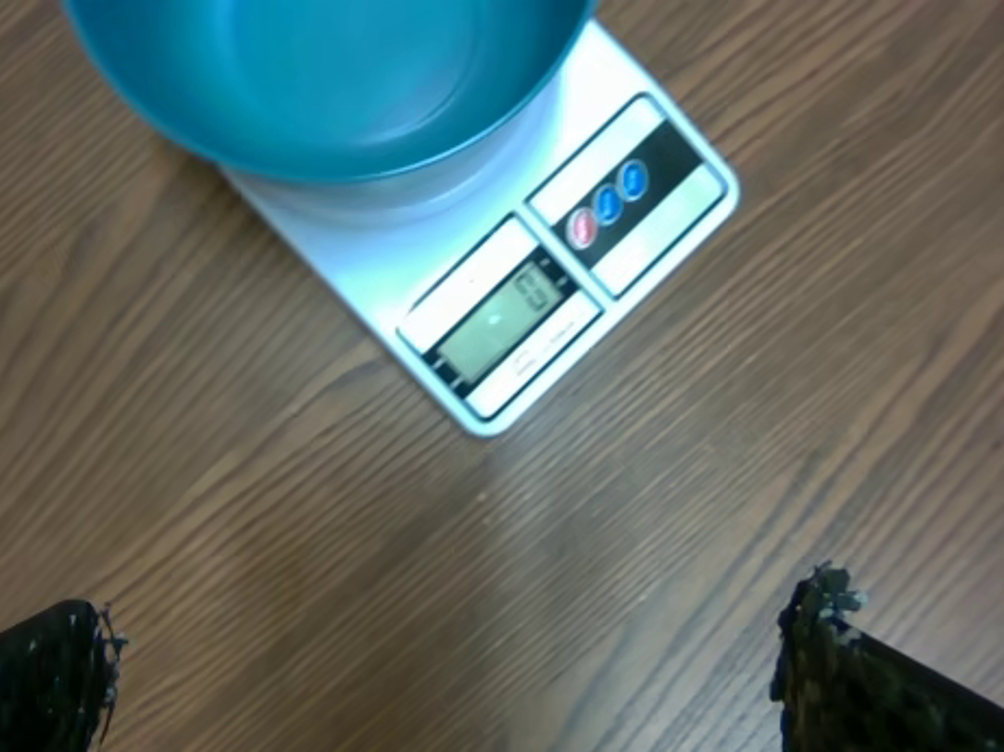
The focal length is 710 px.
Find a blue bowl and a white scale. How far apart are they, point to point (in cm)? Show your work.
Blue bowl: pixel (311, 90), depth ≈ 26.8 cm
White scale: pixel (490, 253), depth ≈ 28.2 cm
Offset across the image ≈ 9.1 cm
Depth offset = 28.2 - 26.8 = 1.4 cm
Distance = √(offset across the image² + depth offset²) = √(9.1² + 1.4²) = 9.2 cm
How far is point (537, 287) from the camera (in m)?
0.285
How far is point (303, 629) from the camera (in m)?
0.297
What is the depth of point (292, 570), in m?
0.298
